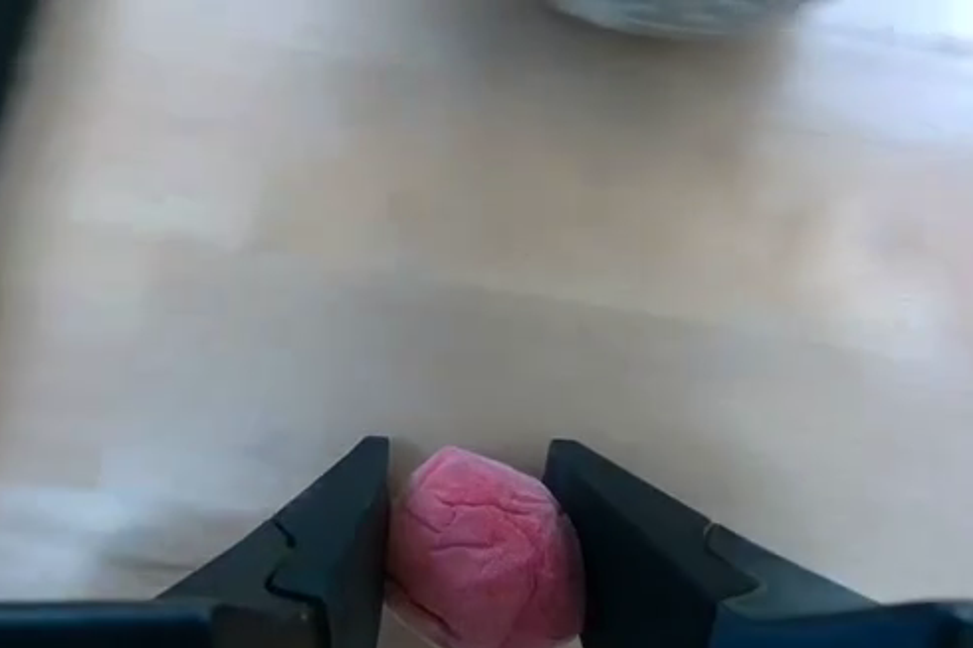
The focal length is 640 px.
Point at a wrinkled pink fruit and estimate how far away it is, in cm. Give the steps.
Pixel: (486, 587)
Opposite edges: (391, 519), (583, 610)
Size in pixels = √((583 − 391)² + (610 − 519)²) = 212 px
True size ≈ 2.9 cm
Depth = focal length × true size / size in pixels = 640 × 2.9 / 212 = 8.8 cm
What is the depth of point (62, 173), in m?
0.115
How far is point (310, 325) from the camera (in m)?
0.113
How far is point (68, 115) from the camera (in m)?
0.117
